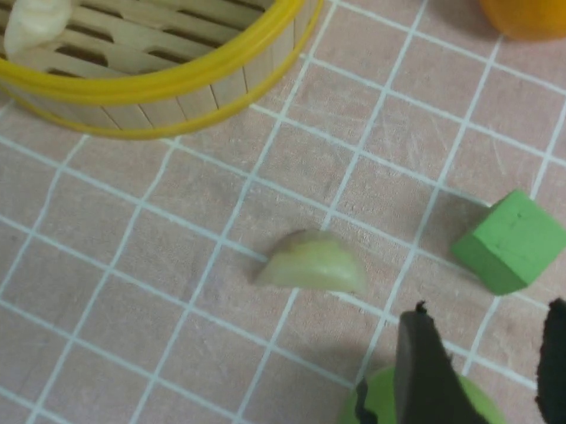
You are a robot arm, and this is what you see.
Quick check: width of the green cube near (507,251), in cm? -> 4.6
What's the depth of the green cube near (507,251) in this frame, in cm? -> 25.5
